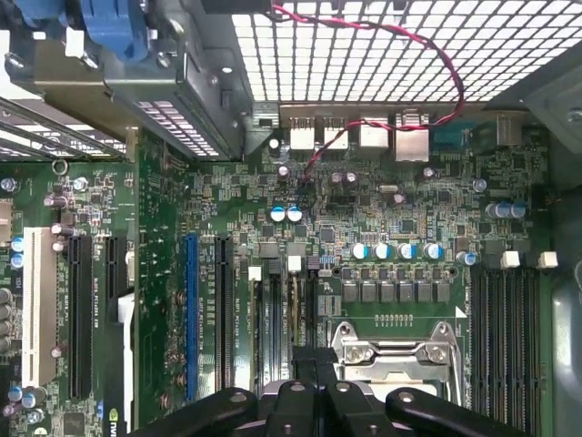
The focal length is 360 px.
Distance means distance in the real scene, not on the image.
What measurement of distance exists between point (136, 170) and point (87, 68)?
4.5 cm

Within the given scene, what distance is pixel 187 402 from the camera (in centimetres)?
19.2

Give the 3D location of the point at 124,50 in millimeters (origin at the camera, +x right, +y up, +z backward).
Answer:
(-42, 44, -90)

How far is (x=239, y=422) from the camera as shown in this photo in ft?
0.31

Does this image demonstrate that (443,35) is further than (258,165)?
No

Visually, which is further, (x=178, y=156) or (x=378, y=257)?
(x=378, y=257)

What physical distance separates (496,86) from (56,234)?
0.23m

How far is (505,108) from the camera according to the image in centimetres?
17.5

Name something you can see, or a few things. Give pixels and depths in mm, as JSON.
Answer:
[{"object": "motherboard", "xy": [400, 219], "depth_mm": 205}, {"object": "silver processor socket", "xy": [391, 360], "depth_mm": 199}]

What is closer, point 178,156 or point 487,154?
point 178,156

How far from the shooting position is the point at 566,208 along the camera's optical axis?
193mm

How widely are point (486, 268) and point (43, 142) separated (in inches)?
9.15

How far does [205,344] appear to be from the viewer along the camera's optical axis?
204mm

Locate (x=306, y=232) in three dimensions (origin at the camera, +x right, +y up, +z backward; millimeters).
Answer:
(10, -5, -205)

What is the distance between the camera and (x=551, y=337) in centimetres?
20.4

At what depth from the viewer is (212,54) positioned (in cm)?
12.2

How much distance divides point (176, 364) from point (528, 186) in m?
0.22

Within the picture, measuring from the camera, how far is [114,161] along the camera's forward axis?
20.6 centimetres
